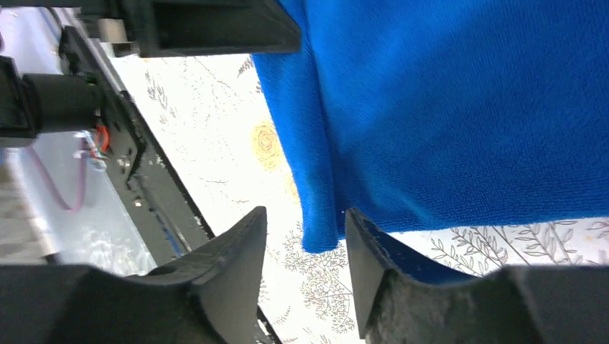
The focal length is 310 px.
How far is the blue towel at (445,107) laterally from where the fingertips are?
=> Right 6.2 centimetres.
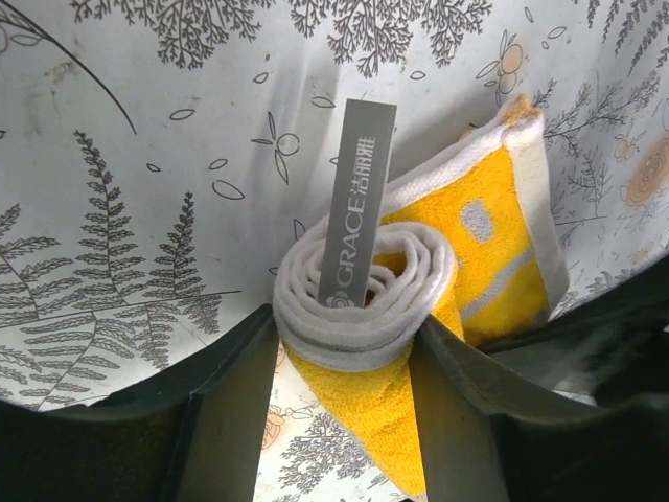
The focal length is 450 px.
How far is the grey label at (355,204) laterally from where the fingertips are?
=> Right 0.4 centimetres.
